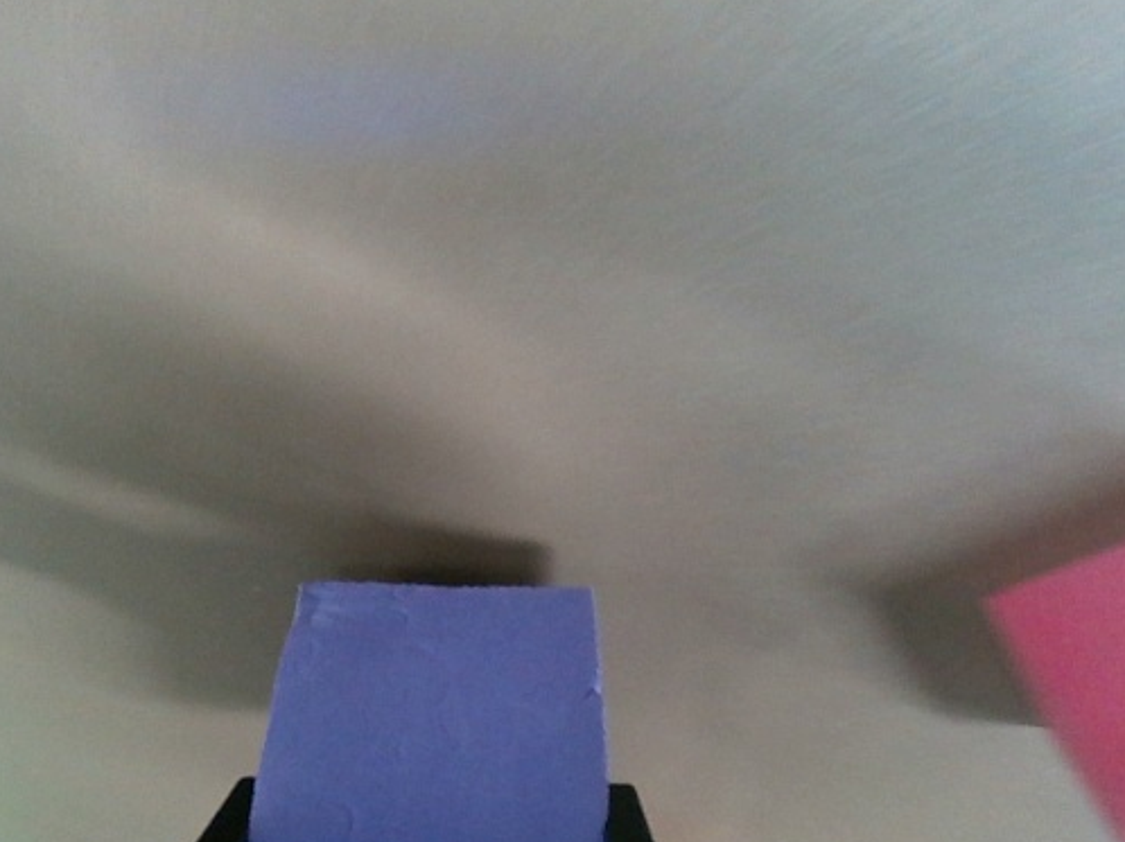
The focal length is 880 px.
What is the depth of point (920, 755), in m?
0.24
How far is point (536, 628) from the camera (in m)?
0.17
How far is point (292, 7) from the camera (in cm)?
12.1
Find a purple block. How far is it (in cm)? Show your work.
Position in the image: (434, 725)
Edges: (270, 729), (604, 737)
Size in the image = √((604 − 270)² + (737 − 729)²) = 334 px
Physical size ≈ 5.7 cm
Distance from the camera = focal length × physical size ÷ size in the image = 880 × 5.7 ÷ 334 = 15.0 cm
